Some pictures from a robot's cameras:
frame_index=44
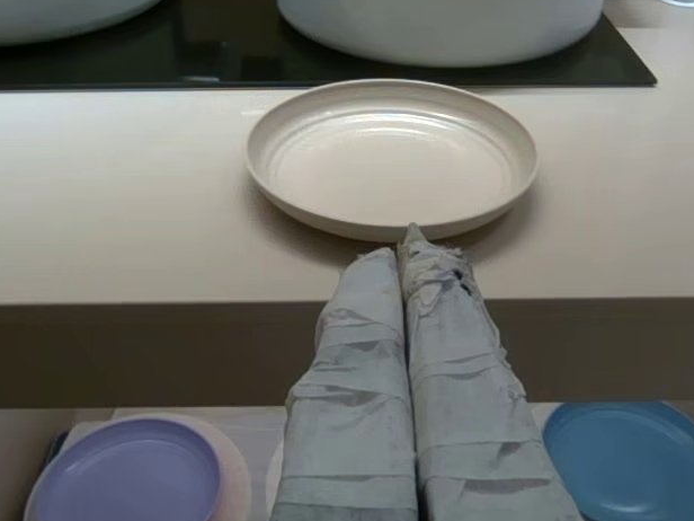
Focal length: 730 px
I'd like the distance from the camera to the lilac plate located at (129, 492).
76.6cm
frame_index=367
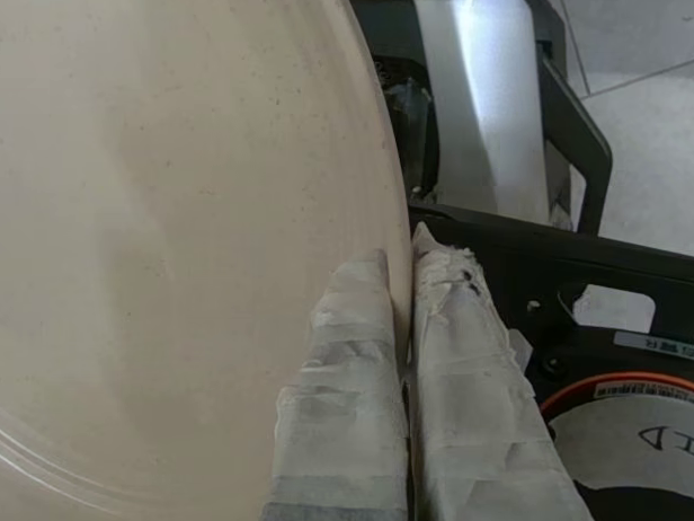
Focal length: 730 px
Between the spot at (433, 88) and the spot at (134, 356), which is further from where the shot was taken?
the spot at (433, 88)
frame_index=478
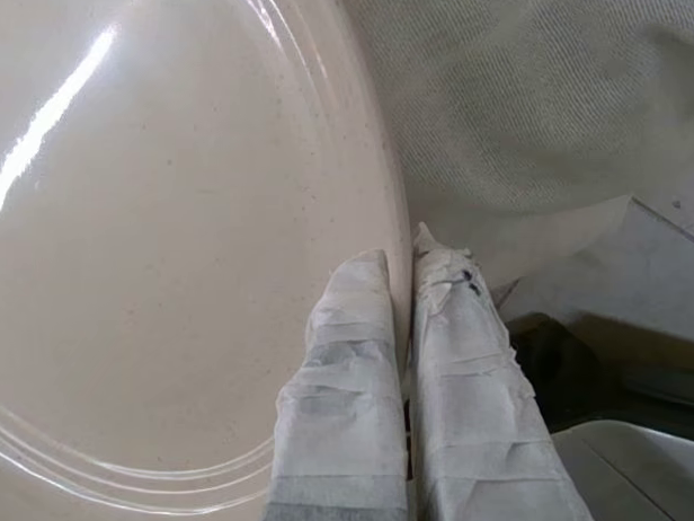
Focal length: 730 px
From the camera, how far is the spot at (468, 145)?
17.2cm
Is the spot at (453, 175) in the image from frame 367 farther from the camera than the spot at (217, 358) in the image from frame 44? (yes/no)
yes
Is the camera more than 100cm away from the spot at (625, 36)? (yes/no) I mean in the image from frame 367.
no
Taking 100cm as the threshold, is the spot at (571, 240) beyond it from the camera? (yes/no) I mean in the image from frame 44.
no
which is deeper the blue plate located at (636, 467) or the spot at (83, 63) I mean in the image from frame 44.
the blue plate located at (636, 467)
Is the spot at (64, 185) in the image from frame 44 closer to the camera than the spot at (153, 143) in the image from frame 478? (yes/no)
no
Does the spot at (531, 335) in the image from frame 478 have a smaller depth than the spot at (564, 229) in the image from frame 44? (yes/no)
no
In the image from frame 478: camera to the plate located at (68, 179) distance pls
18.5cm
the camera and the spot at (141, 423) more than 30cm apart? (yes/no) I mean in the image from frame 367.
no
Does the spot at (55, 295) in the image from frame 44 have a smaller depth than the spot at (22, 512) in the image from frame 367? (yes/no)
no
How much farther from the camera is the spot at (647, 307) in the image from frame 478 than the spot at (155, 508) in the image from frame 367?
44.9cm
